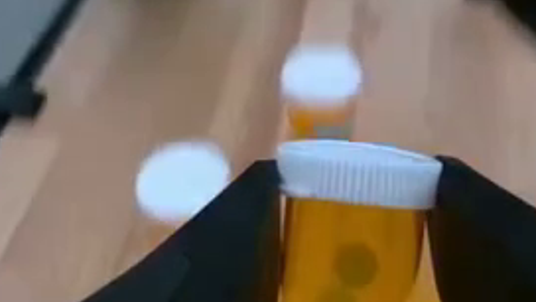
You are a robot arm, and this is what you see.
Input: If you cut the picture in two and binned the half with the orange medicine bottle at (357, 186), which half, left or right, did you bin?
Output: right
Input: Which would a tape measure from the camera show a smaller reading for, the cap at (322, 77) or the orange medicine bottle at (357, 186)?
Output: the orange medicine bottle
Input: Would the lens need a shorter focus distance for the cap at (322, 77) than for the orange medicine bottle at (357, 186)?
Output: no
